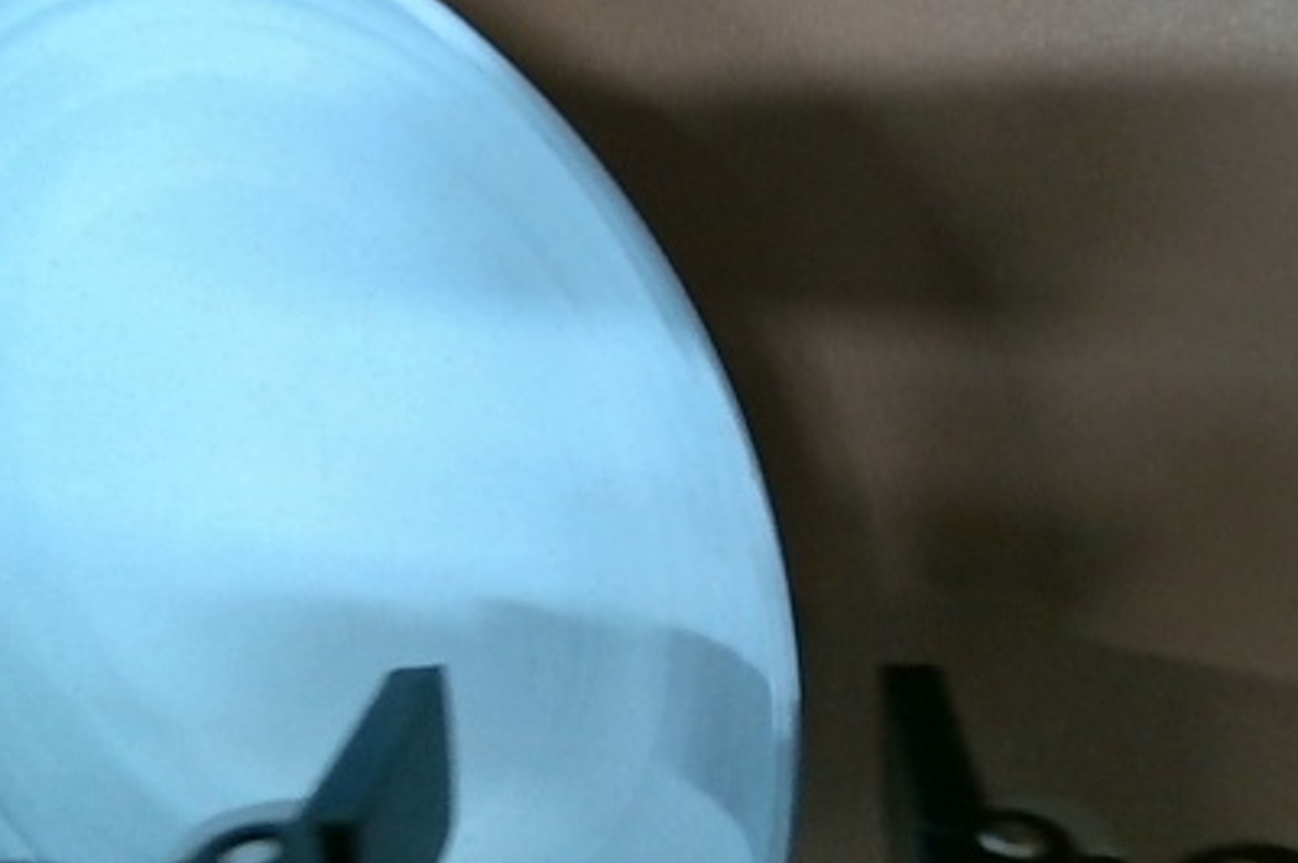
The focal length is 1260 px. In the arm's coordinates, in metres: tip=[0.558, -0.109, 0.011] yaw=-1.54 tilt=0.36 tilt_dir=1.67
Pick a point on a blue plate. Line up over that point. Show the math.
Blue plate: pixel (189, 426)
Where the gripper would land: (686, 696)
Offset right in the image: about -0.085 m
Offset up in the image: about 0.031 m
Image right, in the arm's axes = (cos(yaw), sin(yaw)) = (cos(-1.54), sin(-1.54)) = (0.031, -1.000)
Image up, in the arm's axes = (-sin(yaw), cos(yaw)) = (1.000, 0.031)
Move = offset right * image right + offset up * image up = -0.085 * (0.031, -1.000) + 0.031 * (1.000, 0.031) = (0.028, 0.086) m
Target = tip + move = (0.558, -0.109) + (0.028, 0.086) = (0.586, -0.023) m
Distance to move = sqrt(0.028^2 + 0.086^2) = 0.090 m
Already lined up (within 0.02 m)? 0.090 >= 0.02, so no
